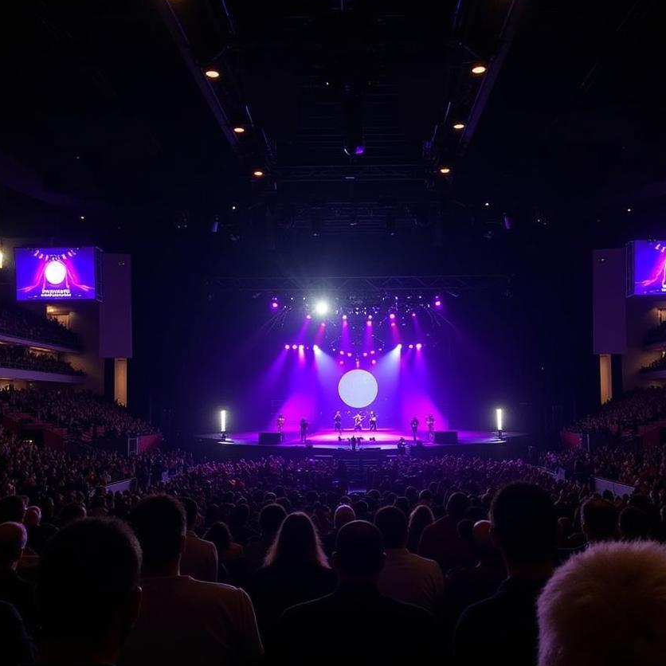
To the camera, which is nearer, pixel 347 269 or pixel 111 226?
pixel 347 269

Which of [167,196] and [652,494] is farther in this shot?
[167,196]

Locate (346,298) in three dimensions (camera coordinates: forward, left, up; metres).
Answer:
(30.74, -0.60, 1.57)

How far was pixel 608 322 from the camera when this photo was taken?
33245 millimetres

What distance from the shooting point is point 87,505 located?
11652mm

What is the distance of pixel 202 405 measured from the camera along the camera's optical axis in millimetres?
35509

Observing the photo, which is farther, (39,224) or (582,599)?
(39,224)

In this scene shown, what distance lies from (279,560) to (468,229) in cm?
2511

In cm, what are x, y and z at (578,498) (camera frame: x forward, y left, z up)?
(1129, -409, -275)

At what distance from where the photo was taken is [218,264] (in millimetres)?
29634

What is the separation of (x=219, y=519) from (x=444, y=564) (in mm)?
3847

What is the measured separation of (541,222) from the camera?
24.5 metres

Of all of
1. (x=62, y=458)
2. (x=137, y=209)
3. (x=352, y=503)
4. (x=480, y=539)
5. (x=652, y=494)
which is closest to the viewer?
(x=480, y=539)

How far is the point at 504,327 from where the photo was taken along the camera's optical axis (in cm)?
3418

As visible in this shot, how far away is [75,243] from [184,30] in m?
25.4

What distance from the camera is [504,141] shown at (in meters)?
21.4

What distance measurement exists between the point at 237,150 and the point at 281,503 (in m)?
10.2

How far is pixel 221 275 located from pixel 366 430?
13.4 meters

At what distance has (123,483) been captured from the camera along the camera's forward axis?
2174 cm

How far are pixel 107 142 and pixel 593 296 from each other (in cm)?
2343

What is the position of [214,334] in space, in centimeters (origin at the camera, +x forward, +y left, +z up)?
(3502, 608, -6)

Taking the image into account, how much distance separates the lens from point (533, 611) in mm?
2820

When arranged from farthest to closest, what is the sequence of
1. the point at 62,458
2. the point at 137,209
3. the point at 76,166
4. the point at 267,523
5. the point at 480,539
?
the point at 137,209 → the point at 76,166 → the point at 62,458 → the point at 267,523 → the point at 480,539
